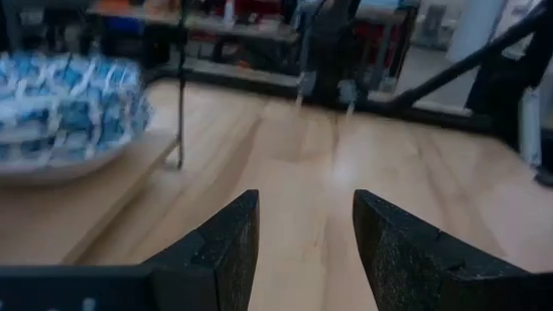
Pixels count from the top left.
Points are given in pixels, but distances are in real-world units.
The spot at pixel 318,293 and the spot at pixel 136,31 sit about 320 cm from each other.
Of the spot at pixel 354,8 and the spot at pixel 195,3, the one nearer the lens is the spot at pixel 354,8.
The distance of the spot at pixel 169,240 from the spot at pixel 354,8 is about 55 cm.
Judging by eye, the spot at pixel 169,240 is 30 cm from the camera.
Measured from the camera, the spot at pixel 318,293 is 26 cm away.
